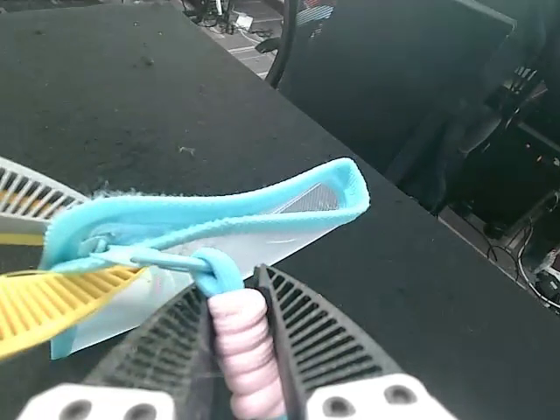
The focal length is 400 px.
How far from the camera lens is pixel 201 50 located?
59.4 centimetres

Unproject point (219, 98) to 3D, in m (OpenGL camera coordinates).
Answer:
(-0.073, 0.143, -0.528)

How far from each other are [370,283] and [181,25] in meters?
0.491

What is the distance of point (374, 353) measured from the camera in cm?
9.0

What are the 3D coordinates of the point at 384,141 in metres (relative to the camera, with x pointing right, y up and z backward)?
(0.212, 0.124, -0.762)

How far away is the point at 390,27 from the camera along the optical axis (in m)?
0.649

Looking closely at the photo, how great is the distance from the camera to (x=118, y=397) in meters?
0.072

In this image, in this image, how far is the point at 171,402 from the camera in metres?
0.073

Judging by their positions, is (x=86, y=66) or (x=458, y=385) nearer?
(x=458, y=385)

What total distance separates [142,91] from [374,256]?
1.129 feet

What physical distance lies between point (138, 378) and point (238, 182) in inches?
14.17

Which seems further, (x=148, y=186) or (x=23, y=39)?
(x=23, y=39)

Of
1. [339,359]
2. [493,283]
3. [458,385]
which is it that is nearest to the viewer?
[339,359]

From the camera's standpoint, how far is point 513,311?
41.5 centimetres

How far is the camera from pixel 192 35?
61.4 centimetres

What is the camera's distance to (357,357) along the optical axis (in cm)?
9.0

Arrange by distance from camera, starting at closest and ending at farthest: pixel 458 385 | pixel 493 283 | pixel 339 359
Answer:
1. pixel 339 359
2. pixel 458 385
3. pixel 493 283

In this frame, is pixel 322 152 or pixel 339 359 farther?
pixel 322 152

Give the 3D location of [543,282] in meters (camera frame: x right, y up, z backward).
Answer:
(0.902, -0.255, -1.330)

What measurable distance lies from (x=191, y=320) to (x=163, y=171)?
0.339 m

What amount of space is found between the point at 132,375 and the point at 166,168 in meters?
0.362

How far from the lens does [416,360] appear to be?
1.152ft

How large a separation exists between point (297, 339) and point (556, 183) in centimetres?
130.0
